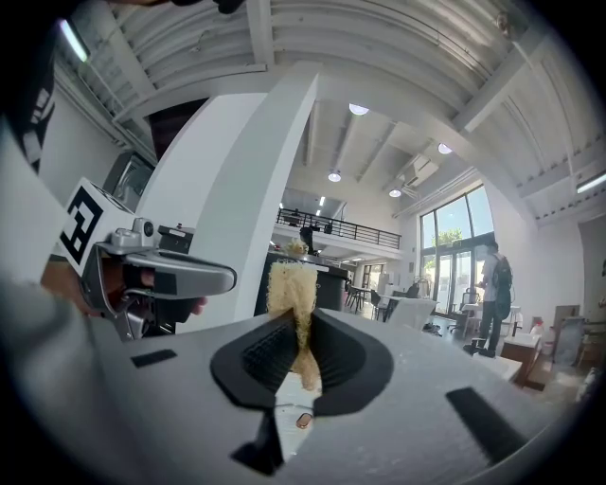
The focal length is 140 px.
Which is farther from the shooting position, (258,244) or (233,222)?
(258,244)

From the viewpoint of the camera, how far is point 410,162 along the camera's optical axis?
3921 mm

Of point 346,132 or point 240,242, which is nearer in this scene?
point 240,242

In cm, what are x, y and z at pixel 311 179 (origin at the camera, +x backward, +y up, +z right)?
(-613.2, 261.7, 29.0)

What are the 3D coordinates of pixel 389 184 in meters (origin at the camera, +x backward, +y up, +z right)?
(-5.486, 2.335, 3.679)

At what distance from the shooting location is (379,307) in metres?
3.041

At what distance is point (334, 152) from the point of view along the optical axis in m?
5.437

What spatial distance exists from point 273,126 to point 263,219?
0.409 metres

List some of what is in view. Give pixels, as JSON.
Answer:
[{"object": "sponge", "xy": [292, 281]}]

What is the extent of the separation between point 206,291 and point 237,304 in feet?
1.088

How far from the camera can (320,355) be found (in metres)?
0.084

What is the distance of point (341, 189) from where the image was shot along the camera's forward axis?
6180 mm

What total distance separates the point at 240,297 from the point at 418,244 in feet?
22.076

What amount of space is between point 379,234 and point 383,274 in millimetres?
1889

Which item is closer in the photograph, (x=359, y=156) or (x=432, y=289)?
(x=432, y=289)

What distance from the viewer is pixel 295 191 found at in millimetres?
6337

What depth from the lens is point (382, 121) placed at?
11.022 ft

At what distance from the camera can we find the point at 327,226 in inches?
248.26
